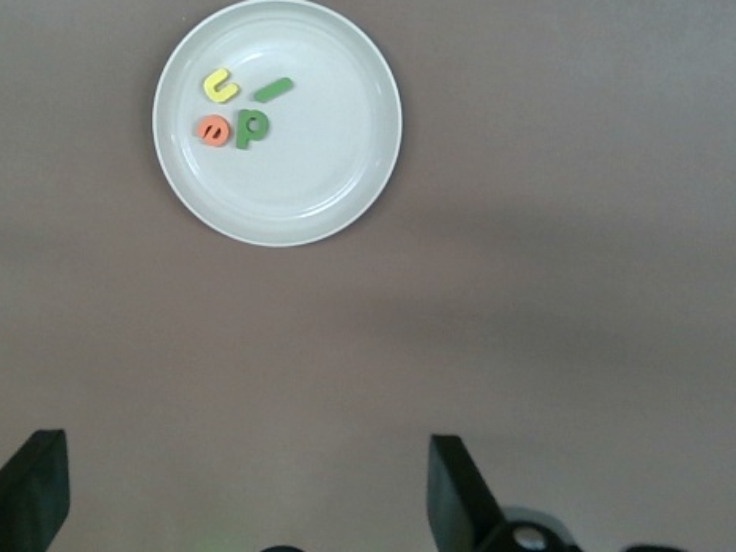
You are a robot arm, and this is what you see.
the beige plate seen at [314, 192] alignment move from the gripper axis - right 32 mm, up 45 mm
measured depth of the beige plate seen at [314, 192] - 525 mm
